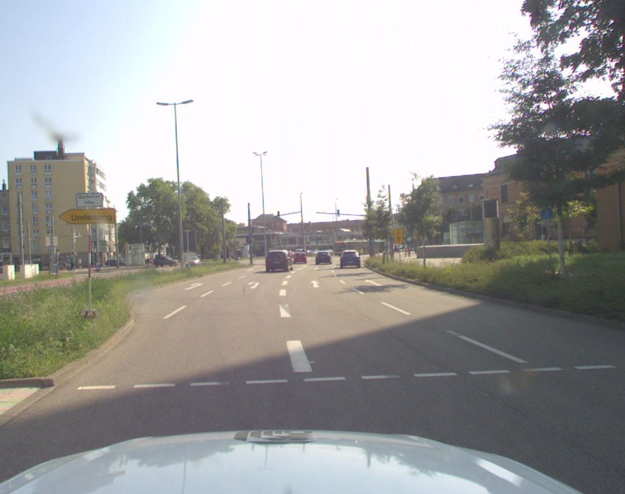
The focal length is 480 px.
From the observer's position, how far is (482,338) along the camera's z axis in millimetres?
8455

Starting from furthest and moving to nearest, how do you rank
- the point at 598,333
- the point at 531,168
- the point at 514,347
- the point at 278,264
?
the point at 278,264, the point at 531,168, the point at 598,333, the point at 514,347

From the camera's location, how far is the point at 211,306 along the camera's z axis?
14.2 m

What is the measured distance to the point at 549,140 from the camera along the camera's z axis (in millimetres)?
11536

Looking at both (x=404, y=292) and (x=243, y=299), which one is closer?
(x=243, y=299)

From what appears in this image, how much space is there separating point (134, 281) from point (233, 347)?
13.9 metres

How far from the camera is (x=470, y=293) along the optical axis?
15979mm

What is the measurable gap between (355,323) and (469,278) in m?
7.37

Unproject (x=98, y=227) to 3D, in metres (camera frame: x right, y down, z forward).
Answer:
(-5.03, -0.45, 10.60)

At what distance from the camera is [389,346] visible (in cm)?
780

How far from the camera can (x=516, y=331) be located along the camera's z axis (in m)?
9.22

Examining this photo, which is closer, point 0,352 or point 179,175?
point 0,352

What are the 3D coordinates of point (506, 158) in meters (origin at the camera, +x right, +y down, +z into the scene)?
(5.39, -2.49, 14.15)

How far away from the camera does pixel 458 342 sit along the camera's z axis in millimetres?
8087

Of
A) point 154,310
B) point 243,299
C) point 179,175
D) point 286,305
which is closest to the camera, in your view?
point 154,310

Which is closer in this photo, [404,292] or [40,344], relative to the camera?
[40,344]

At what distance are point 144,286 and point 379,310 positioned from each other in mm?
12119

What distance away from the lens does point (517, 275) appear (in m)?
14.2

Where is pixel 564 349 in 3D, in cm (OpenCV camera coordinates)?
(369, 151, 749)

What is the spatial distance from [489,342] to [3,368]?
7.09 meters

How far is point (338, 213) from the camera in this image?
55.2 metres

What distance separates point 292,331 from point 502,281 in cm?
749

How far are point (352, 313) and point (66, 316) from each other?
21.6 feet
